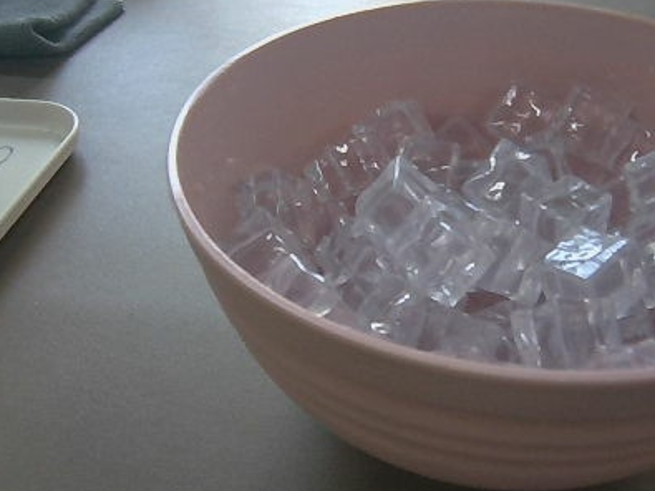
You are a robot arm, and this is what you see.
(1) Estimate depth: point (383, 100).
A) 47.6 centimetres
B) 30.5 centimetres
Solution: B) 30.5 centimetres
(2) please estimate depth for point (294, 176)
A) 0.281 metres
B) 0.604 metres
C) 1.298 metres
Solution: A) 0.281 metres
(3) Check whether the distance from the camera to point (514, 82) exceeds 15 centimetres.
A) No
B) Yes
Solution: B) Yes
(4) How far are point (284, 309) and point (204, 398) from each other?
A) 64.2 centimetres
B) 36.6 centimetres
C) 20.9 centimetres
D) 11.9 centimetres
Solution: D) 11.9 centimetres
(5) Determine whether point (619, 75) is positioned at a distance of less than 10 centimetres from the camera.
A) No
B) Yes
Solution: A) No
